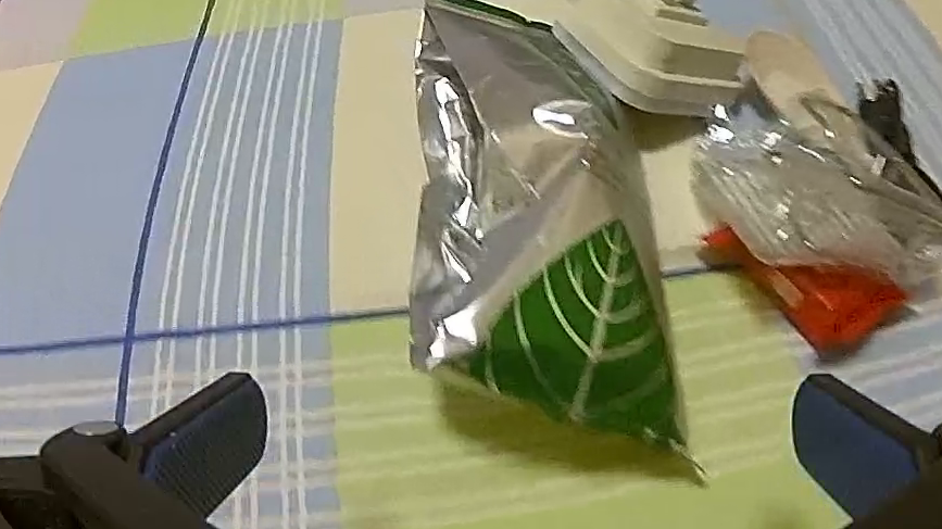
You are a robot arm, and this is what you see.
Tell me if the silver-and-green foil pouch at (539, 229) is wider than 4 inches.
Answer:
no
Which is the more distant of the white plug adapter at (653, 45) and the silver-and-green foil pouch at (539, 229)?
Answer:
The white plug adapter is deeper.
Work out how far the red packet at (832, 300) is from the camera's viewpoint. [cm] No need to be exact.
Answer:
The red packet at (832, 300) sits about 24 centimeters away.
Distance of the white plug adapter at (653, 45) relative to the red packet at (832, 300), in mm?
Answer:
roughly 112 millimeters
